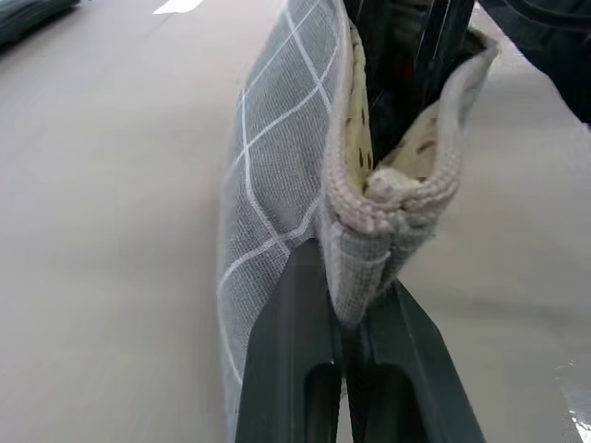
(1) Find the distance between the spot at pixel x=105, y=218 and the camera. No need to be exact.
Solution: 179 mm
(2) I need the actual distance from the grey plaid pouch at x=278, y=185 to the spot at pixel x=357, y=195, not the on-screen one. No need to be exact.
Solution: 49 mm
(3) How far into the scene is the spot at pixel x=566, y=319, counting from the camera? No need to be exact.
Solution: 122 mm
